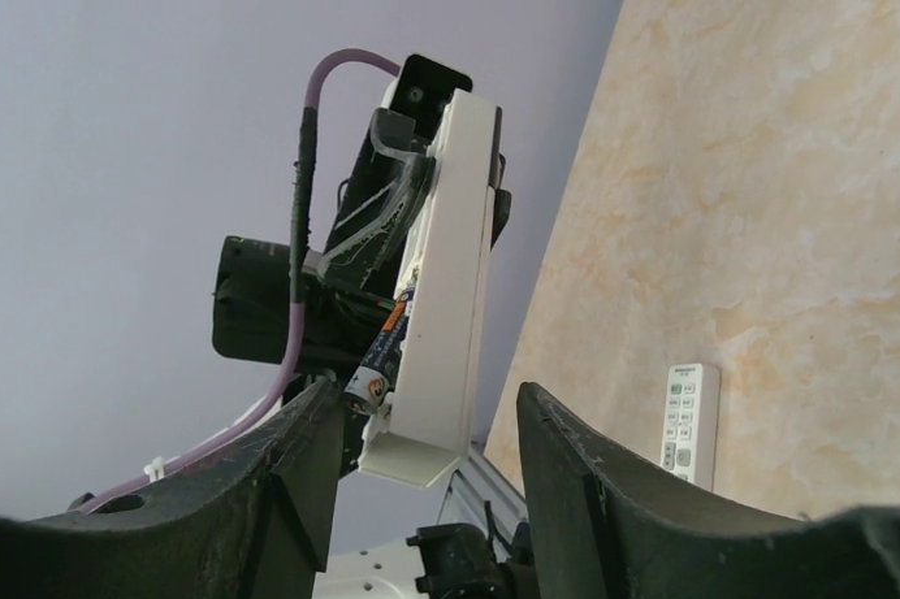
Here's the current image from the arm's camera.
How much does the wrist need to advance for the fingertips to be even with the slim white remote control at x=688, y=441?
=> The axial distance from the jaws to the slim white remote control at x=688, y=441 is 11.5 cm.
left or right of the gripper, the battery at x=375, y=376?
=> With respect to the fingers, the battery at x=375, y=376 is located on the left.
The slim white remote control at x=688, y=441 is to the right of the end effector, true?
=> yep
